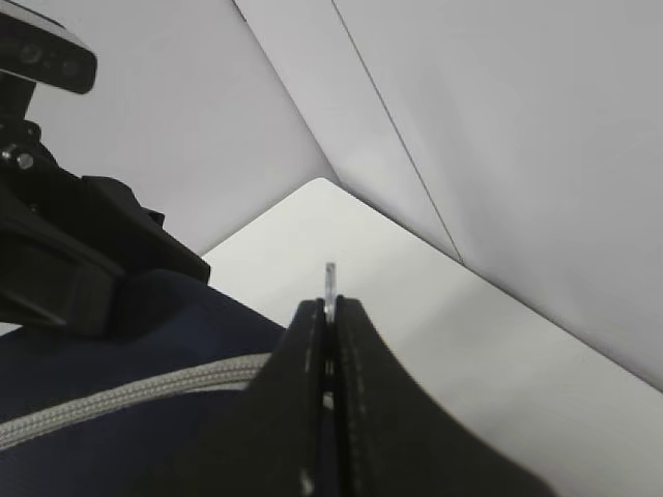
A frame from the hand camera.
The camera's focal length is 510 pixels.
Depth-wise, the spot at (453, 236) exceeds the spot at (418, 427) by 0.357 m.
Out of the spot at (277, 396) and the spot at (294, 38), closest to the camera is the spot at (277, 396).
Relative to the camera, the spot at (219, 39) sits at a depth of 0.729 m.
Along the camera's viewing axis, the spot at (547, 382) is 0.307 m out.
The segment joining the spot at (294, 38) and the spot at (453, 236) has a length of 0.265 m.
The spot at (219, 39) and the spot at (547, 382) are 0.628 m apart.
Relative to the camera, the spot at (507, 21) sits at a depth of 0.201 m.
